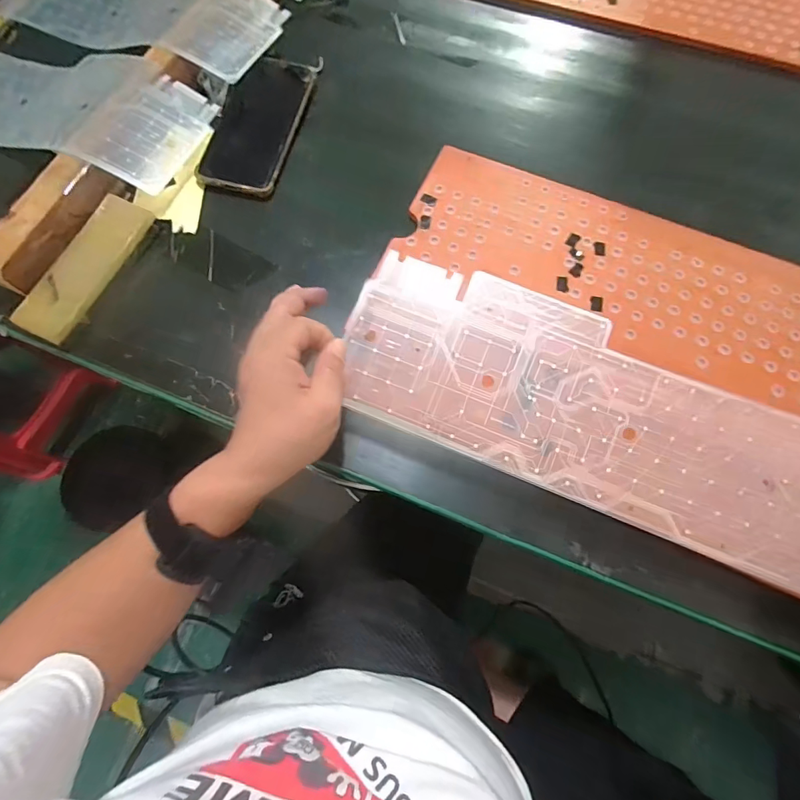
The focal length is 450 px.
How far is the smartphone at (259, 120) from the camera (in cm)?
44.9
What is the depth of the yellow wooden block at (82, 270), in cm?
39.8
